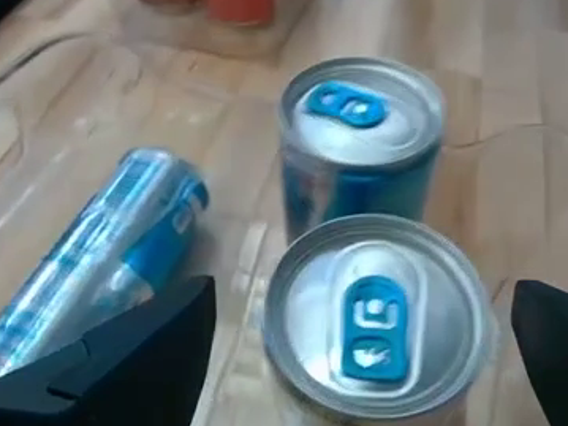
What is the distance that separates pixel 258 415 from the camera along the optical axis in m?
0.238

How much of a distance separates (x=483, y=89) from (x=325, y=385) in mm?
328

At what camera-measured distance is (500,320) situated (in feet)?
0.851

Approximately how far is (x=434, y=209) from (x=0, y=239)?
0.256 meters

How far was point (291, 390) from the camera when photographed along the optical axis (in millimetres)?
111

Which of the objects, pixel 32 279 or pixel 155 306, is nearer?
pixel 155 306

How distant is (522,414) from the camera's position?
9.06 inches

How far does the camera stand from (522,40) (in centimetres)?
41.1

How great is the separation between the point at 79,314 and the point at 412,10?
37.4cm

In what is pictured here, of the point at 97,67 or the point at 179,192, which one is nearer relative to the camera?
the point at 179,192

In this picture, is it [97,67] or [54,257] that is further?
[97,67]

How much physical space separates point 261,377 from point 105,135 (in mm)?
205

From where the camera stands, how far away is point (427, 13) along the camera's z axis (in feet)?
1.446

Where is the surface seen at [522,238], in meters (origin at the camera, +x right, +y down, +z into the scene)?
(0.140, 0.015, 0.291)

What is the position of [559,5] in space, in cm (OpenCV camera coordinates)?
(24.8, -18.7, 44.3)

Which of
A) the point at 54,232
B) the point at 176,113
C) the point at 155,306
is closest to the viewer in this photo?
the point at 155,306

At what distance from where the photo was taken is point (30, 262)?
29.7cm

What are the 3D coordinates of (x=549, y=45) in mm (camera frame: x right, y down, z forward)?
(219, -138, 407)

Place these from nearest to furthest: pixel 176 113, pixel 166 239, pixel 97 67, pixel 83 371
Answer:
1. pixel 83 371
2. pixel 166 239
3. pixel 176 113
4. pixel 97 67

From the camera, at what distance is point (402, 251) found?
0.125 meters

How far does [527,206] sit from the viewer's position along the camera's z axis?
0.304 meters

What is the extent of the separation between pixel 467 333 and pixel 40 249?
0.263 metres

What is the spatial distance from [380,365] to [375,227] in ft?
0.120
